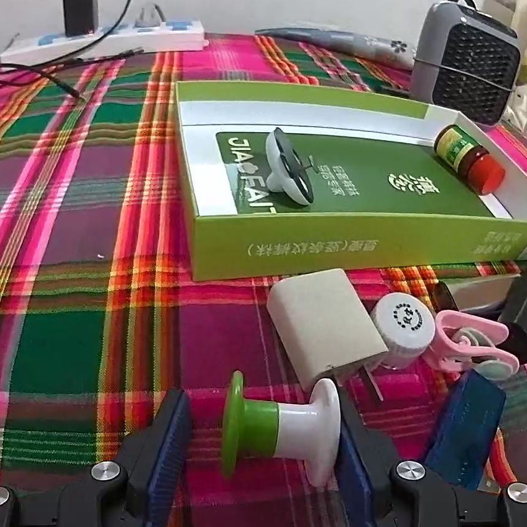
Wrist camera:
**How far is the grey fan heater located at (469,57) located from the white charger block located at (324,327) in centimetres? Leave out the unit.**
32.5

**Test: the white charger block located at (324,327) width greater than 2 centimeters?**
Yes

**Hey, which is nearer the camera, the grey fan heater located at (469,57) or the white charger block located at (324,327)?**
white charger block

